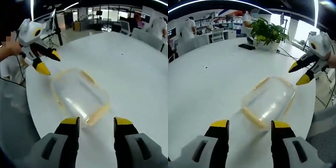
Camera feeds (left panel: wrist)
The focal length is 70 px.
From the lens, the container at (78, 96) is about 26 cm away.
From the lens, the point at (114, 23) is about 303 cm away.
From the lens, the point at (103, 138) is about 16 cm away.
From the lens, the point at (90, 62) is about 38 cm away.
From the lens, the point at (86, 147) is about 16 cm away.
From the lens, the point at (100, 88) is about 27 cm away.
